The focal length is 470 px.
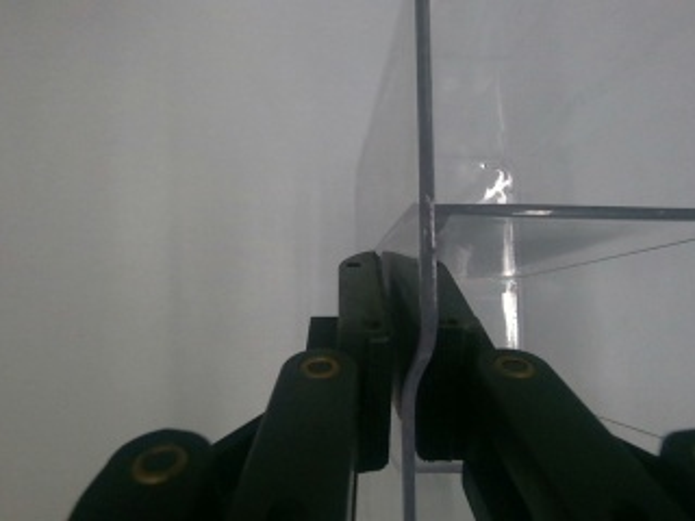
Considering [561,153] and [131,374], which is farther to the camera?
[561,153]

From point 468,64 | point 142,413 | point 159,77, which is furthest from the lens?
point 468,64

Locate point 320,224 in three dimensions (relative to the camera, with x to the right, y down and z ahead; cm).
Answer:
(-1.2, -1.6, 20.7)

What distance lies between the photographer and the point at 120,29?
8.10 inches

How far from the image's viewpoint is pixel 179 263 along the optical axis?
0.194 meters

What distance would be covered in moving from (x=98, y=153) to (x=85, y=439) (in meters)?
0.115

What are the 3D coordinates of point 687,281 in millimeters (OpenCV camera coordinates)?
(164, 10, 229)

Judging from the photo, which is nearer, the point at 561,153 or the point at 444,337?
the point at 444,337

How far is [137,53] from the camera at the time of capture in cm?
20.5

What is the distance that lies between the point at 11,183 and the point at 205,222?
0.079 m

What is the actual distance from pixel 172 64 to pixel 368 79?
8.8cm

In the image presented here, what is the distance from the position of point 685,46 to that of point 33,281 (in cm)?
33.5

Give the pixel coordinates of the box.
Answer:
(583, 231)

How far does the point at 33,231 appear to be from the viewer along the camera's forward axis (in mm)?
187

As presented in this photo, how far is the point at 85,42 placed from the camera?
20.2 centimetres

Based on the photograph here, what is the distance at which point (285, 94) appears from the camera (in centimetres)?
21.4

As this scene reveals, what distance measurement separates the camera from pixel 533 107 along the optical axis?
233 millimetres

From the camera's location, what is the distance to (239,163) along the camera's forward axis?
0.673ft
